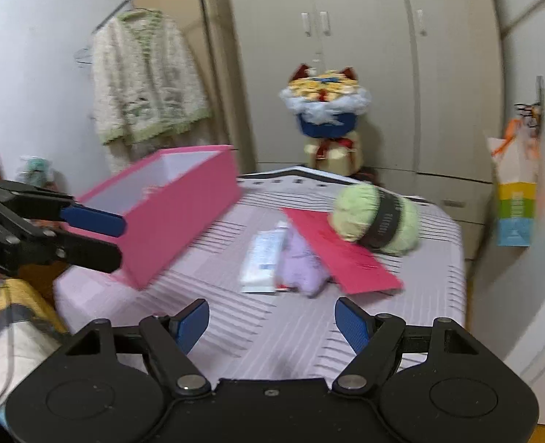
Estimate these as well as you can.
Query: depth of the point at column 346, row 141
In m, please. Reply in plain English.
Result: From where the picture was taken, the point at column 346, row 141 is about 0.845m away.
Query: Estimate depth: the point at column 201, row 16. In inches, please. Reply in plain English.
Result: The point at column 201, row 16 has a depth from the camera of 41.9in.
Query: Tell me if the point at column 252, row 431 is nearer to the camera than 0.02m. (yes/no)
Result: no
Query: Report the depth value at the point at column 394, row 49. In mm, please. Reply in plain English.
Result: Looking through the camera, the point at column 394, row 49 is about 768mm away.
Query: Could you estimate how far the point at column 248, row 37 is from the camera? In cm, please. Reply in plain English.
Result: The estimated depth of the point at column 248, row 37 from the camera is 95.8cm.
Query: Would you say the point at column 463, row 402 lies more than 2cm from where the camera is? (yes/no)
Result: yes
